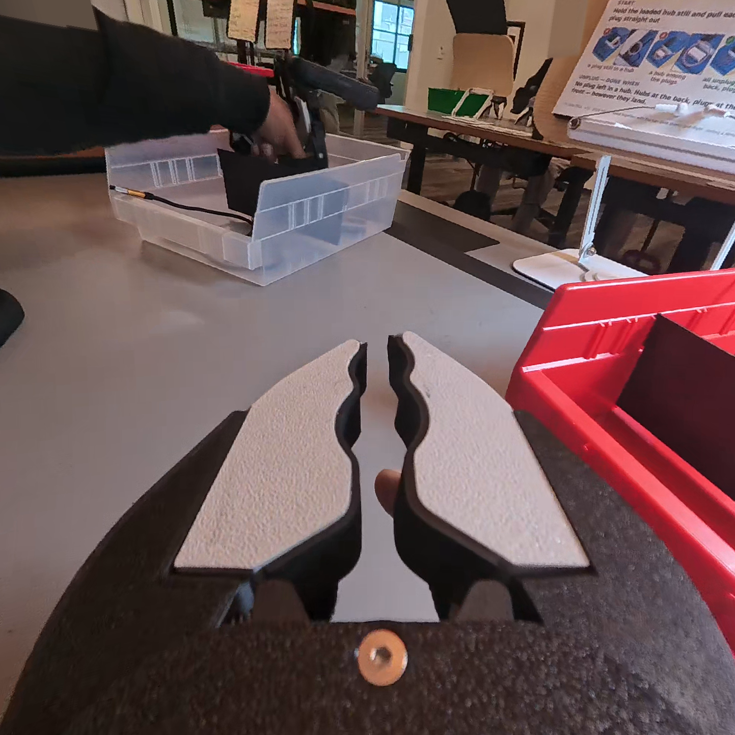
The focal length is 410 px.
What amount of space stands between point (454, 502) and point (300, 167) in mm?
546

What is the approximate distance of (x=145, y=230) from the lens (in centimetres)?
47.2

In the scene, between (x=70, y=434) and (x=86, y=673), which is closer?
(x=86, y=673)

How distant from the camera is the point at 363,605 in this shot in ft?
0.596

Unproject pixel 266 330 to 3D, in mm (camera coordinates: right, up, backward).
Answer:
(-85, 32, -354)

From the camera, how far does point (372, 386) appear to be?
1.001 feet

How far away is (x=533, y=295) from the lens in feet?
1.498

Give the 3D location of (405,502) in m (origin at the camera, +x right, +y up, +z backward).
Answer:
(0.007, -0.025, -0.076)

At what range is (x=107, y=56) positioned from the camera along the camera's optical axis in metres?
0.360

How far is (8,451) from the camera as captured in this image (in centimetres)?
23.5

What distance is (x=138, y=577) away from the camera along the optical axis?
0.207 ft

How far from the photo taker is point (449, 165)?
4747 mm

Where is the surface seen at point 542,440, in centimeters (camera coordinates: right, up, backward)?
(3.7, -1.5, -8.5)

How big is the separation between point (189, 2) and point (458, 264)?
5568 millimetres

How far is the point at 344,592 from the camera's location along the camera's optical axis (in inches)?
7.30

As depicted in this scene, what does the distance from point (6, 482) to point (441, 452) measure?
0.807 ft

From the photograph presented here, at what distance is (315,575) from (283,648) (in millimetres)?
20

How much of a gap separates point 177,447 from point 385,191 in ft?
1.394

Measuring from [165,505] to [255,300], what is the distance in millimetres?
339
